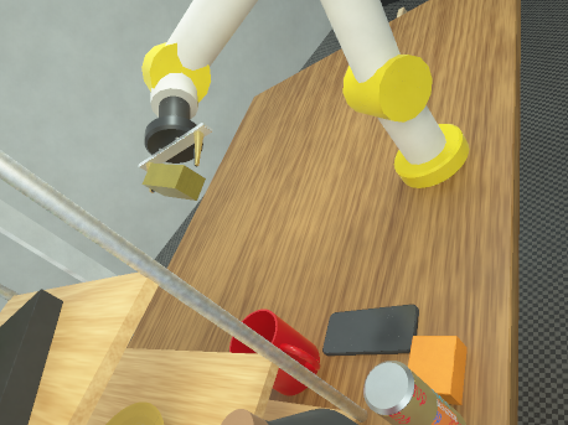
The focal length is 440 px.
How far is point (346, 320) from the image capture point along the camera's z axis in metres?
0.66

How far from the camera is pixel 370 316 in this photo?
2.079 feet

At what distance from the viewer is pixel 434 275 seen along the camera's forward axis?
0.62m

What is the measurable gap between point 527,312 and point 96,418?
130.8cm

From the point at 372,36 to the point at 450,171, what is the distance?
0.25 metres

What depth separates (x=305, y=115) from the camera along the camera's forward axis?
4.022ft

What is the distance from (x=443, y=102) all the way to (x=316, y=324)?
1.622ft

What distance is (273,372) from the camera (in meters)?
0.45

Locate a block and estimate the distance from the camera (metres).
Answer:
(174, 181), 0.562 metres

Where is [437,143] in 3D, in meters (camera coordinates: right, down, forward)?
(0.245, -0.110, 0.714)

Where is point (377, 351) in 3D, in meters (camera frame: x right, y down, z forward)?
(0.127, 0.189, 0.588)

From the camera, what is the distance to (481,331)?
52.5 cm

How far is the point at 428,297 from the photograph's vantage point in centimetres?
60.2

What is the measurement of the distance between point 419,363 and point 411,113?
0.36m

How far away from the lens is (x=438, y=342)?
1.689ft
